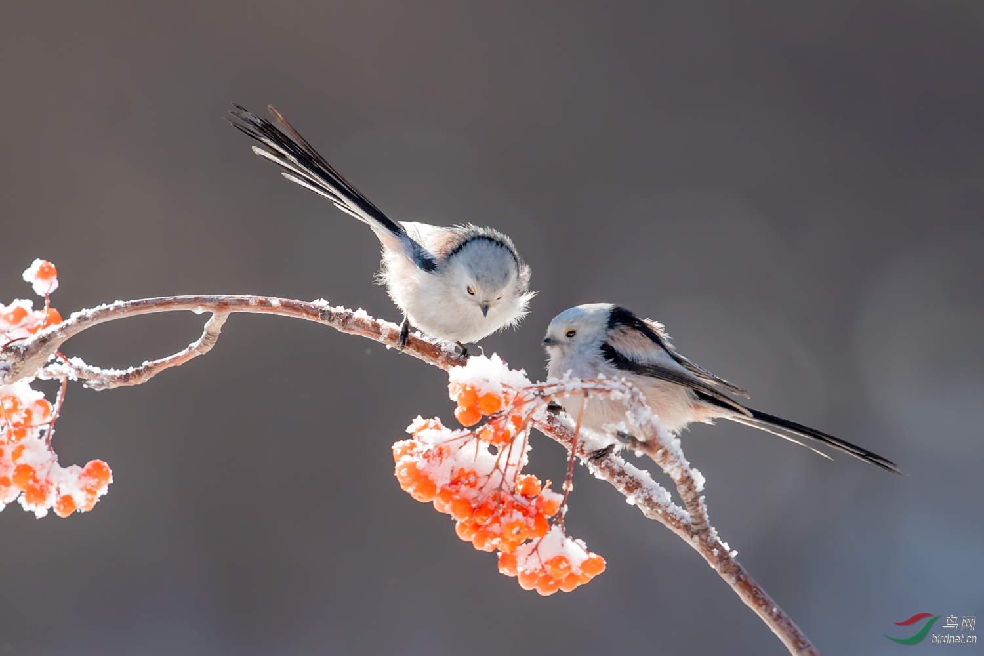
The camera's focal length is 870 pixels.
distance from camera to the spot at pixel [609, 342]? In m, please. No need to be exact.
I'd estimate 0.32 meters.
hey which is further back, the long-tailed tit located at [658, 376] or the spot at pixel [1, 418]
Looks like the long-tailed tit located at [658, 376].
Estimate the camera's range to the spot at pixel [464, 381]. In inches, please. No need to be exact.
About 8 inches.
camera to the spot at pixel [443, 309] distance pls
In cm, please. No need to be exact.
Looks like 36 centimeters.
